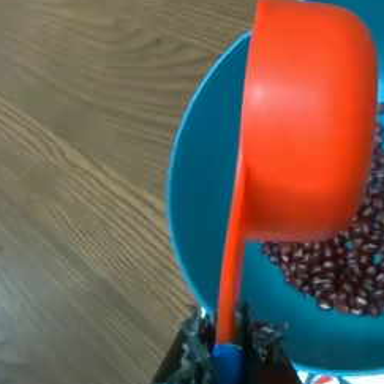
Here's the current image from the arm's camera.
Query: Let me know the depth of the point at (61, 38). Round it.
Result: 21 inches.
Query: Where along the depth axis is the orange scoop at (310, 114), counting from the camera? Round it.
Result: 4 inches.
Query: Which one is deeper in the image, the point at (366, 290) or the point at (293, 79)?
Result: The point at (366, 290).
Query: For this image, determine the depth of the point at (155, 243). Round it.
Result: 15 inches.
Query: I need the actual distance from the orange scoop at (310, 114) to the point at (61, 38), not the on-screen one. Round it.
Result: 18 inches.
Query: How far away does the point at (252, 140) sit from the point where this was shot? Round it.
Result: 4 inches.
Query: Depth reading at the point at (188, 299)? Round it.
Result: 14 inches.
Query: Depth to the point at (70, 116), please. Round it.
Result: 19 inches.
